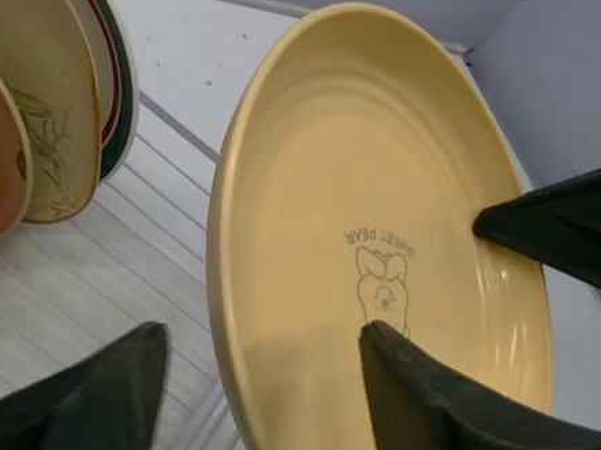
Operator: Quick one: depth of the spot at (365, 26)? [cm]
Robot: 19 cm
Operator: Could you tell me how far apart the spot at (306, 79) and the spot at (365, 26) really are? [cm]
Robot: 3 cm
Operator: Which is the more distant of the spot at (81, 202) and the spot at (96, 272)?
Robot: The spot at (96, 272)
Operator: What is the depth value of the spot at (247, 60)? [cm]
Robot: 65 cm
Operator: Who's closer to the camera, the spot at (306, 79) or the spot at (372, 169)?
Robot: The spot at (306, 79)
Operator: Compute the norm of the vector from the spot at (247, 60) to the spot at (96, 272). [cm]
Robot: 35 cm
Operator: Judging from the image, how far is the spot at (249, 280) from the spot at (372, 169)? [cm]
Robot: 9 cm
